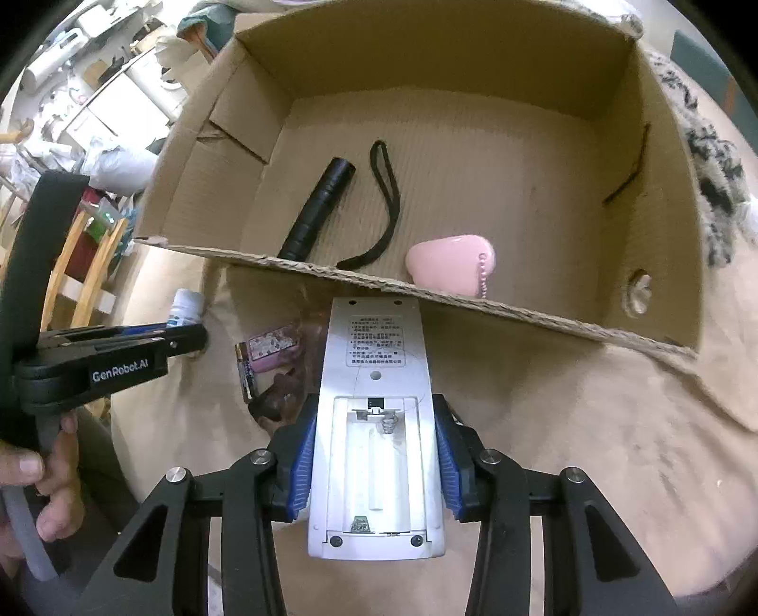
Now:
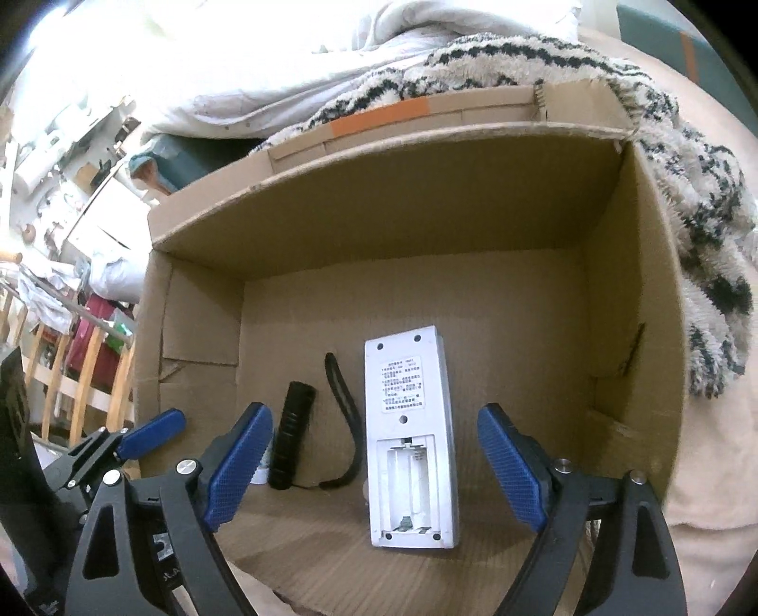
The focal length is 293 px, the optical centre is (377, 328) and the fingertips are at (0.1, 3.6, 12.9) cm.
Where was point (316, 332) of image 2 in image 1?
[367, 129]
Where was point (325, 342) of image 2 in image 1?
[374, 136]
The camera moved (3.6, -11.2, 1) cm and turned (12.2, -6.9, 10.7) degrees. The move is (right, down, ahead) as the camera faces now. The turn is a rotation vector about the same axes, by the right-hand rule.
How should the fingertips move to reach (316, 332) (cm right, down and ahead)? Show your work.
Same point in image 1: (367, 129)
Lens distortion: too large to triangulate
Depth by eye ≈ 21.1 cm
Right of the camera = (x - centre x) · depth / focal length = (316 - 377) · 21.1 / 293 = -4.4 cm
Down from the camera = (y - centre y) · depth / focal length = (332 - 328) · 21.1 / 293 = 0.3 cm
From the fingertips = (right, down, depth) - fingertips = (-4.4, 0.3, 21.1) - (0.1, 3.6, 12.9) = (-4.5, -3.3, 8.2) cm
Would closing now pinch that exact spot? no
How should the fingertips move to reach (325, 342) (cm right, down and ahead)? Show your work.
Same point in image 1: (374, 136)
Lens distortion: too large to triangulate
Depth by eye ≈ 20.6 cm
Right of the camera = (x - centre x) · depth / focal length = (325 - 377) · 20.6 / 293 = -3.7 cm
Down from the camera = (y - centre y) · depth / focal length = (342 - 328) · 20.6 / 293 = 1.0 cm
From the fingertips = (right, down, depth) - fingertips = (-3.7, 1.0, 20.6) - (0.1, 3.6, 12.9) = (-3.8, -2.6, 7.7) cm
Would closing now pinch that exact spot? no
